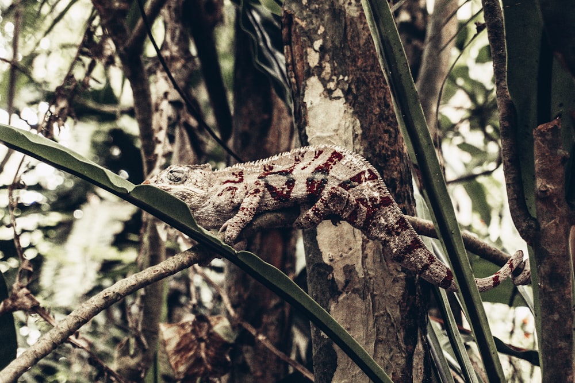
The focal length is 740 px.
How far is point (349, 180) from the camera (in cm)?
64.6
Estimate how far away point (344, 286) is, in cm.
59.6
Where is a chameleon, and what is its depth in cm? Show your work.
Position in the image: (316, 202)
Edges: (167, 167), (526, 262)
Apparent size = sqrt((526 - 167)**2 + (262 - 167)**2) = 371 px
Actual size ~ 33.0 cm
Distance from the camera = focal length * actual size / apparent size = 740 * 33.0 / 371 = 65.8 cm
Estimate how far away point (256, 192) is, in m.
0.68
